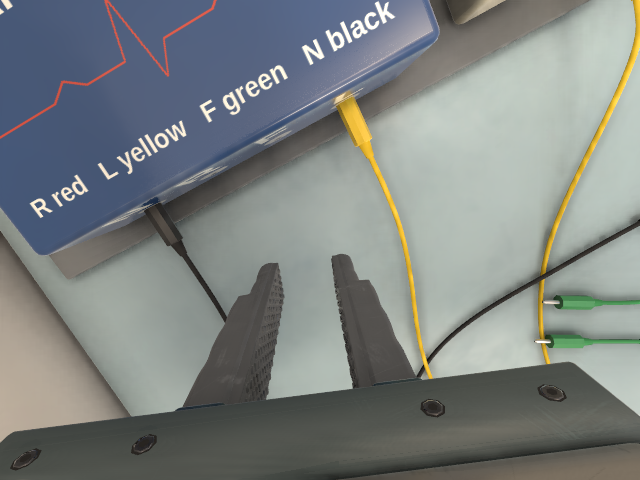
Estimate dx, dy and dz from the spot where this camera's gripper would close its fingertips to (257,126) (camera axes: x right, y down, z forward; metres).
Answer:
(-0.023, -0.079, -0.044)

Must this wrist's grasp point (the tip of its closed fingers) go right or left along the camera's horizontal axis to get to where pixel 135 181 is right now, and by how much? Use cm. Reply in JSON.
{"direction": "left", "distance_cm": 8.7}

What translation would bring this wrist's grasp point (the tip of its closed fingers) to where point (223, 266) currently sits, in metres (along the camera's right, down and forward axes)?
(-0.074, -0.001, 0.072)

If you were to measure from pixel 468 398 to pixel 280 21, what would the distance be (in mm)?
164

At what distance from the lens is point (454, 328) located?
0.977ft

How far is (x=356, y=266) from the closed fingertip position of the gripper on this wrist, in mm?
84

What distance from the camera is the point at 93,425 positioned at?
73 mm

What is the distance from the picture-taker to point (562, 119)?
25.3 cm

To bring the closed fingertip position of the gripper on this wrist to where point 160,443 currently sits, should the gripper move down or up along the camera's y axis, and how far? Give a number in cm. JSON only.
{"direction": "down", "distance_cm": 1.8}

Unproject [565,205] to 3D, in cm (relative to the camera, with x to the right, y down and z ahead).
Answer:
(19.3, -2.7, 25.8)

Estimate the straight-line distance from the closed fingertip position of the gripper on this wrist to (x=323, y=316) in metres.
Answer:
0.097

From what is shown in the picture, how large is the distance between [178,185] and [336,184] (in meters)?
0.123

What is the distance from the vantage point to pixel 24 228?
0.174 m

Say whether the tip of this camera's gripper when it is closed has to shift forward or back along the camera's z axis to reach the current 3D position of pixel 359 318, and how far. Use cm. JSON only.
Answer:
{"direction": "back", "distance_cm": 8.3}

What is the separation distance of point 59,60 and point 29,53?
0.013 m

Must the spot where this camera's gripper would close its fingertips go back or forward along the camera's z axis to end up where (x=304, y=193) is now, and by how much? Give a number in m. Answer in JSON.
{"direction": "forward", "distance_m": 0.057}

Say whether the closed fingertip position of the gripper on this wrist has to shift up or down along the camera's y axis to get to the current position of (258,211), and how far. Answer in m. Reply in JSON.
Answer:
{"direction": "up", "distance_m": 0.046}

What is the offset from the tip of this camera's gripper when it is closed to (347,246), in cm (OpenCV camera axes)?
(3.1, -1.8, 6.9)

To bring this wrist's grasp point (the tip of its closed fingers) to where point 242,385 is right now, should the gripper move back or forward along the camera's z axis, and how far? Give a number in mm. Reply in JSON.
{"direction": "back", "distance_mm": 110}

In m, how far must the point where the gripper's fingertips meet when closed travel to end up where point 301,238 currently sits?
0.072
